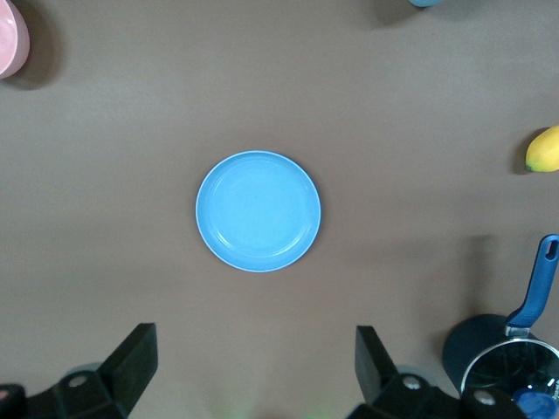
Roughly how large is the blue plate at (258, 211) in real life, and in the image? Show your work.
Real size ≈ 20.1 cm
Edge pixels: (196, 211), (320, 211)
Size in the image = 320 − 196 = 124 px
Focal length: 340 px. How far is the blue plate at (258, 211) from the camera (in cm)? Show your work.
Distance = focal length × real size / size in the image = 340 × 20.1 / 124 = 55.1 cm
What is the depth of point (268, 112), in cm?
52.5
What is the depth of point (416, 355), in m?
0.62
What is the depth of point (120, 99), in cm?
52.4
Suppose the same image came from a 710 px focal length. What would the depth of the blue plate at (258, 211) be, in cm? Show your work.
Distance = focal length × real size / size in the image = 710 × 20.1 / 124 = 115.1 cm
